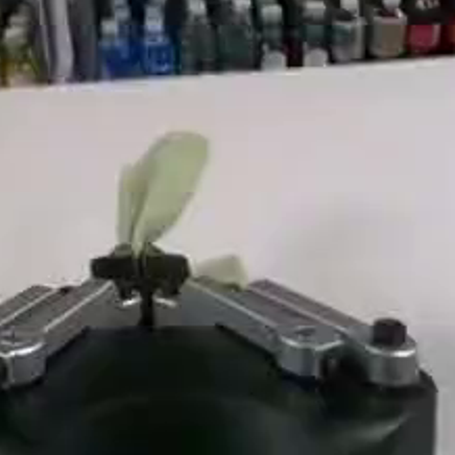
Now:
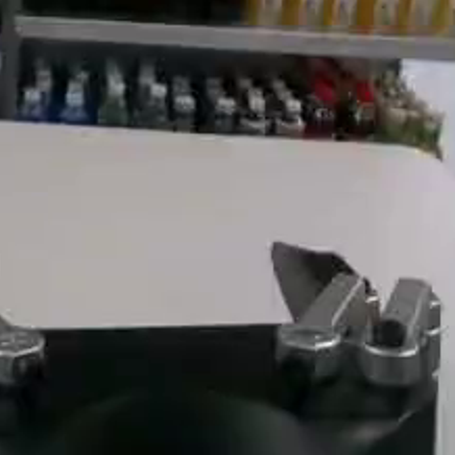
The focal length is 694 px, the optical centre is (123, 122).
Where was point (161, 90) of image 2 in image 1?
[245, 3]
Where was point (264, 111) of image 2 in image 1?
[358, 9]
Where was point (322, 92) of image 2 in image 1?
out of view
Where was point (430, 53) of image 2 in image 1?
out of view
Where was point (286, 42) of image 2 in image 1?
out of view
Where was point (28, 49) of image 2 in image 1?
out of view
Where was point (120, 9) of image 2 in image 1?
out of view
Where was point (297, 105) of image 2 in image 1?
out of view
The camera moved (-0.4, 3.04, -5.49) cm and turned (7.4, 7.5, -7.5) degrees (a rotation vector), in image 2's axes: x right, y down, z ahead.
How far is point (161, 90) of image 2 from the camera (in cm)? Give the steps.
Match in image 1: (245, 3)
Lens distortion: small
Without the rotation = (245, 3) rotated by (-7.4, -7.5, 7.5) degrees = (160, 105)
Shift in y = 105 - 90 = 15 px
Pixels from centre = 105 - 122 = -17 px
Depth = (focal length · move down - pixels from centre · move ahead) / shift = (694 · 3.04 - (-17) · (-5.49)) / 15 = (2109.76 - 93.33) / 15 = 2016.43 / 15 = 134.4 cm
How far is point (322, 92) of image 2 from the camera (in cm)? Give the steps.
Match in image 1: out of view, so can't triangulate
Estimated depth ≈ 140.3 cm
